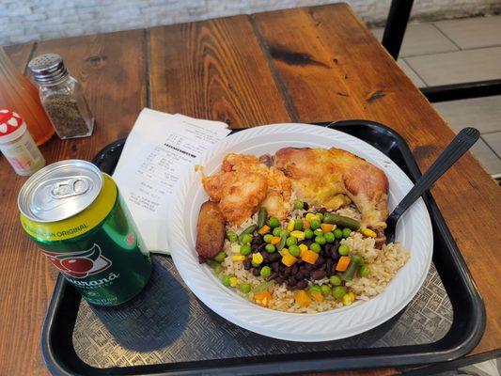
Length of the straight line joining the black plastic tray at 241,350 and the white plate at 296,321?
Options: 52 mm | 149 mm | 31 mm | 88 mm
52 mm
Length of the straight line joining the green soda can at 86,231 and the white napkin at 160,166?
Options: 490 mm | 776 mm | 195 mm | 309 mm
195 mm
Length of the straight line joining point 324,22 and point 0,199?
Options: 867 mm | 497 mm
497 mm
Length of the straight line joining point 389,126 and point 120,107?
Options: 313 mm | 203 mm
313 mm
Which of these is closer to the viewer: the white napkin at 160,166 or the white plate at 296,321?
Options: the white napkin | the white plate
the white plate
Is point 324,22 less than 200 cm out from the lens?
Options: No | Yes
Yes
